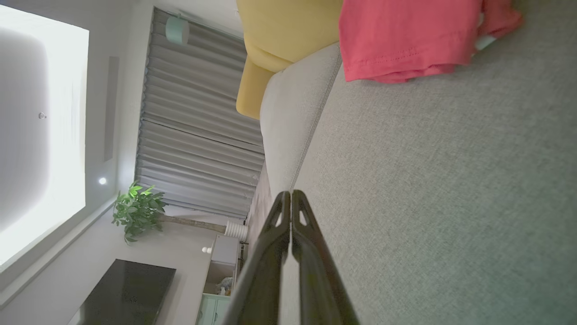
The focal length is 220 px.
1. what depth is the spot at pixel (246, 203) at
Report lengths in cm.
Approximately 420.0 centimetres.
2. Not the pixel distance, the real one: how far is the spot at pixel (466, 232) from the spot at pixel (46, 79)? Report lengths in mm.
Approximately 3422 millimetres.
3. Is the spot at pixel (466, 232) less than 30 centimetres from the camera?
Yes.
